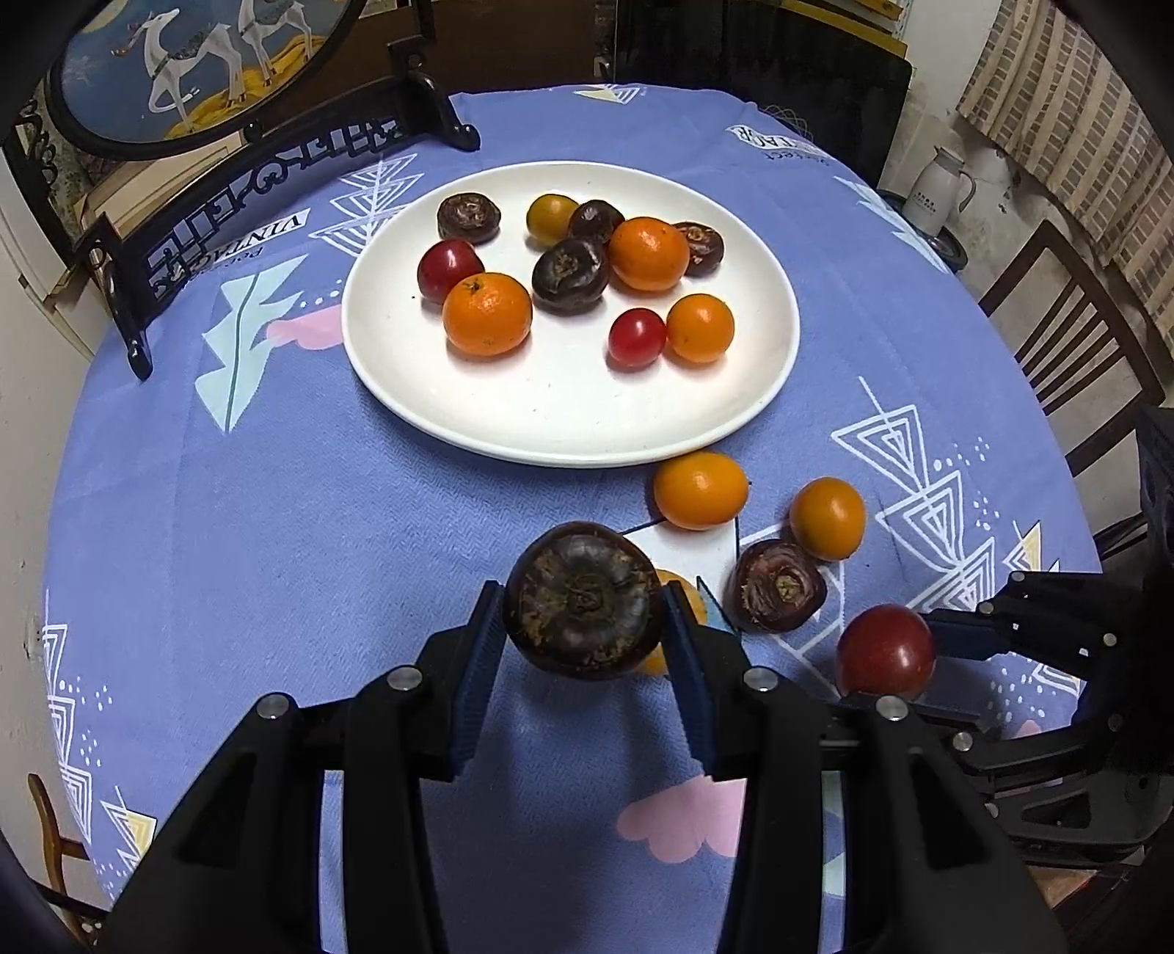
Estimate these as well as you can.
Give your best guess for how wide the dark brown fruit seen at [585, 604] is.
about 40 mm

